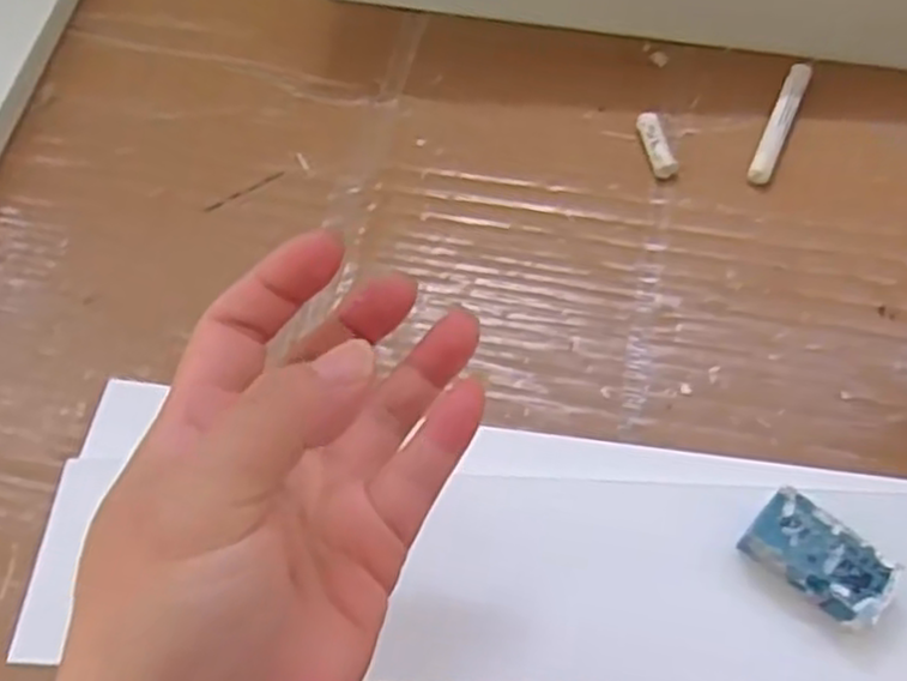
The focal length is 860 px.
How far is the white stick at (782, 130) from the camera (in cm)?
52.0
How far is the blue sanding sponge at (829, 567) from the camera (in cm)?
31.5
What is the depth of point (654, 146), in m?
0.514
